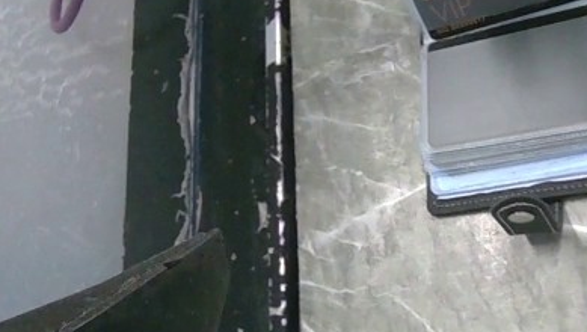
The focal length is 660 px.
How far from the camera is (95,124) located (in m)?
0.469

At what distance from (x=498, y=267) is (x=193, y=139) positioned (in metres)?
0.206

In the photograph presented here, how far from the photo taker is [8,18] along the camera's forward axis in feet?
1.878

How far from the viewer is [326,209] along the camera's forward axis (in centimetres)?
34.3

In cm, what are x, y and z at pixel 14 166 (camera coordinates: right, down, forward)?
(-19.2, 0.1, 51.4)

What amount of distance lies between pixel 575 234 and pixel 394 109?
4.49 inches

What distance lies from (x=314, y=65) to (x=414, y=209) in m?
0.108

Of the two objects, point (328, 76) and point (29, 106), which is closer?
point (328, 76)

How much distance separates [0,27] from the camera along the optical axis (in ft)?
1.887

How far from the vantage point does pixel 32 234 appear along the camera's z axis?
48.0 centimetres

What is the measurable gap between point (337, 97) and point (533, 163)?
12.3 cm

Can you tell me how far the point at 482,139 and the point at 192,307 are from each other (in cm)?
18.3

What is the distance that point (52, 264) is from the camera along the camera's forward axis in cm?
46.0

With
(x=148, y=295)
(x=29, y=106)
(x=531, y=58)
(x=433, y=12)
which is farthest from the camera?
(x=29, y=106)

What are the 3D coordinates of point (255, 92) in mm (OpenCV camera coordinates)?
(-20, -42, 393)

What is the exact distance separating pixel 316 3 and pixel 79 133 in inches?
7.63

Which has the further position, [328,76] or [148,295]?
[328,76]

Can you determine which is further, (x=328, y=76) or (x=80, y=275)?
(x=80, y=275)

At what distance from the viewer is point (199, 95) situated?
16.45 inches

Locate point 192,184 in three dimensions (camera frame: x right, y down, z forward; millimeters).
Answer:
(-56, 11, 400)

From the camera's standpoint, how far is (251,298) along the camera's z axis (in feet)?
1.172

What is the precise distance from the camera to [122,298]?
4.35 inches

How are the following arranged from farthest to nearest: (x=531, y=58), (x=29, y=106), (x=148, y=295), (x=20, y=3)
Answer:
(x=20, y=3) > (x=29, y=106) > (x=531, y=58) > (x=148, y=295)
